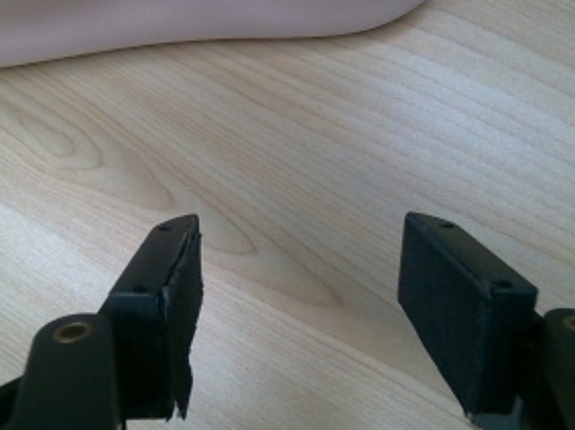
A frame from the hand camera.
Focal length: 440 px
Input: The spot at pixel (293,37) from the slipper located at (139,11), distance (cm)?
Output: 6.1
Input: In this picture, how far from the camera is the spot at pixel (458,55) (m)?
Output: 0.187
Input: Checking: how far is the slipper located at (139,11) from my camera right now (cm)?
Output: 16.5
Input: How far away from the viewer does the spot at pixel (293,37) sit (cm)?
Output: 18.1
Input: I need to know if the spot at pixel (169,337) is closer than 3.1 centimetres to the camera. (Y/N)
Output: N
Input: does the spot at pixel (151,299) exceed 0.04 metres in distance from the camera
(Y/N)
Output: Y
